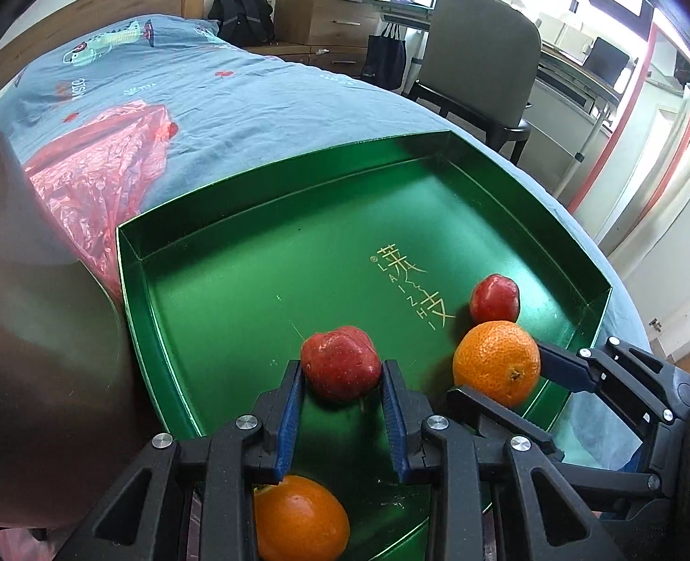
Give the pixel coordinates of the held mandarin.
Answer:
[496,363]

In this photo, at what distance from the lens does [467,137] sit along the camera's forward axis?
332 millimetres

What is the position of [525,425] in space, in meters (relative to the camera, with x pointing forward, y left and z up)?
(0.080, -0.068, -0.053)

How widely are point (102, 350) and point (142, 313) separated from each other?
47 millimetres

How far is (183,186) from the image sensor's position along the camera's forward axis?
0.187m

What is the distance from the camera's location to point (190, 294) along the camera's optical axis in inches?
5.66

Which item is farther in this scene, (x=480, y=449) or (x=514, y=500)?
(x=480, y=449)

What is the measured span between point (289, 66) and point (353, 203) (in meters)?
0.542

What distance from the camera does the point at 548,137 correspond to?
1016 millimetres

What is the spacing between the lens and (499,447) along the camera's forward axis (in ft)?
0.212

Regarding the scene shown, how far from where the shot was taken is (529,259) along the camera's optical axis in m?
0.203

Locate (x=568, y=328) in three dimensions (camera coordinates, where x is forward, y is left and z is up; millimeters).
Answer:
(170, -174, -34)

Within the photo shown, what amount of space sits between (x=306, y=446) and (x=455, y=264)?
14.6 cm

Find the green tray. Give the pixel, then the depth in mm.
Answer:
(246, 270), 158 mm

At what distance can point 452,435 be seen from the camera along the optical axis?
6.7cm

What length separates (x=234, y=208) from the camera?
0.572 ft

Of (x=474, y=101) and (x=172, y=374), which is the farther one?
(x=474, y=101)

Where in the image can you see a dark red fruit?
[341, 363]

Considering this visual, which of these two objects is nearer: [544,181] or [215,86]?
[215,86]

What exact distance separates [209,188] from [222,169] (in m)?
0.068
